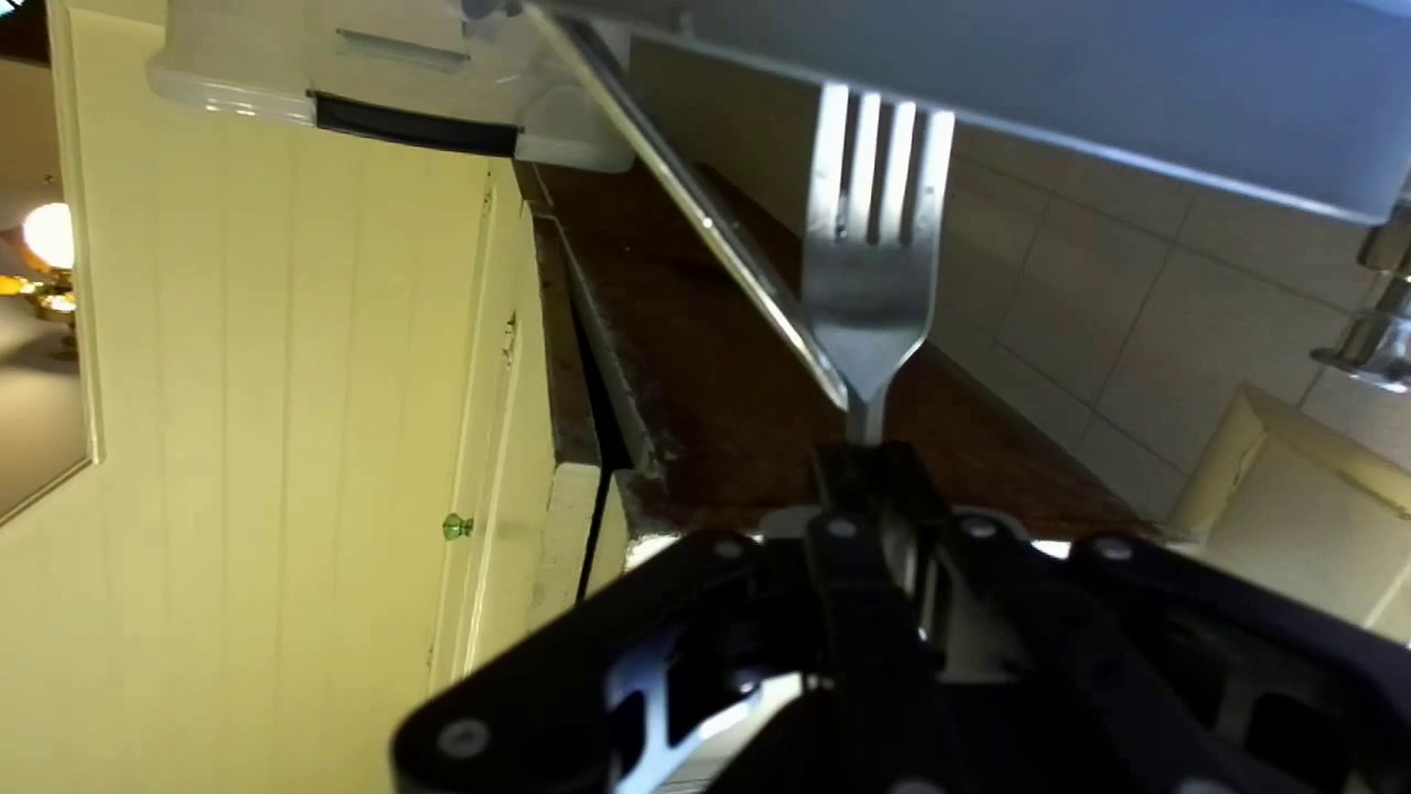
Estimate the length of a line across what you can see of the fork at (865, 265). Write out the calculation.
Actual size ~ 2.7 cm
Opposite edges: (803, 259), (936, 273)
Size in pixels = sqrt((936 - 803)**2 + (273 - 259)**2) = 134 px
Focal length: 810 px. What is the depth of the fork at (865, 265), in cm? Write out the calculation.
Distance = focal length * actual size / size in pixels = 810 * 2.7 / 134 = 16.3 cm
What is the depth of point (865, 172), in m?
0.153
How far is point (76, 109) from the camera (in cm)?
97.0
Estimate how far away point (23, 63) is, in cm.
323.4
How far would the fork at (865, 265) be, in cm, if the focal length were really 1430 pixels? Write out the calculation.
Distance = focal length * actual size / size in pixels = 1430 * 2.7 / 134 = 28.8 cm
